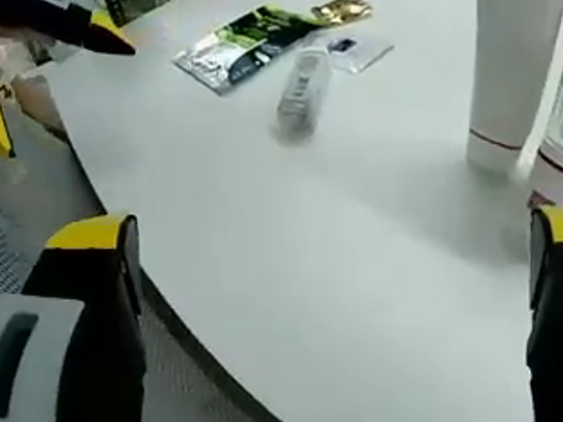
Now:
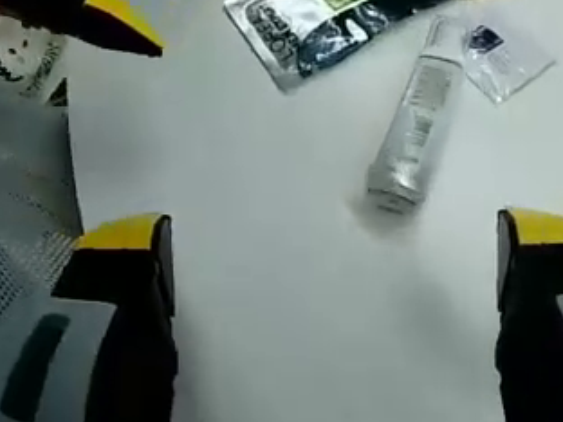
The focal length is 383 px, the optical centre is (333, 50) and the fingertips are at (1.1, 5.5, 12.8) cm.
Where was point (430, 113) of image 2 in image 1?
[307, 74]
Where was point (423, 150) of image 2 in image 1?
[305, 91]
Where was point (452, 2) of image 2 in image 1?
[321, 30]
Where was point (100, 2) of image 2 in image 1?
[100, 22]
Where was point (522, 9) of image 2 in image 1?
[370, 25]
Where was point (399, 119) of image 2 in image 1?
[290, 83]
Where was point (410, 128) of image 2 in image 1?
[296, 83]
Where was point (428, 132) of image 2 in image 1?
[307, 83]
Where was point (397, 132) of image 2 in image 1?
[289, 88]
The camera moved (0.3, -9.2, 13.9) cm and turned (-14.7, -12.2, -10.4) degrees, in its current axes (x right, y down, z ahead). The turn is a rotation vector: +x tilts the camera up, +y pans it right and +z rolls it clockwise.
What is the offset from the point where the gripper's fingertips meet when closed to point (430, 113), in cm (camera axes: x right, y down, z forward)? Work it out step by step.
Same point in image 1: (307, 74)
Lens distortion: small
Without the rotation = (307, 74) rotated by (14.7, 12.2, 10.4) degrees = (394, -23)
Disparity in y = -23 - 113 = -136 px
Pixels from centre = -23 - 50 = -73 px
Depth = (focal length × move down - pixels from centre × move ahead) / disparity = (383 × (-9.2) - (-73) × 13.9) / (-136) = (-3523.6 - (-1014.7)) / (-136) = -2508.9 / (-136) = 18.4 cm
Right of the camera = (x - centre x) × depth / focal length = (430 - 333) × 18.4 / 383 = 4.7 cm
Down from the camera = (y - centre y) × depth / focal length = (113 - 50) × 18.4 / 383 = 3.0 cm
From the fingertips = (right, down, depth) - fingertips = (4.7, 3.0, 18.4) - (1.1, 5.5, 12.8) = (3.6, -2.5, 5.6) cm
Between the fingers? no
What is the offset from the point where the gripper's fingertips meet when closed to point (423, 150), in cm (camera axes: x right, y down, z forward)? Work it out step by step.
Same point in image 1: (305, 91)
Lens distortion: small
Without the rotation = (305, 91) rotated by (14.7, 12.2, 10.4) degrees = (389, -6)
Disparity in y = -6 - 150 = -156 px
Pixels from centre = -6 - 50 = -56 px
Depth = (focal length × move down - pixels from centre × move ahead) / disparity = (383 × (-9.2) - (-56) × 13.9) / (-156) = (-3523.6 - (-778.4)) / (-156) = -2745.2 / (-156) = 17.6 cm
Right of the camera ≈ 4.3 cm
Down from the camera ≈ 4.8 cm
From the fingertips = (right, down, depth) - fingertips = (4.3, 4.8, 17.6) - (1.1, 5.5, 12.8) = (3.2, -0.7, 4.8) cm
Between the fingers? no
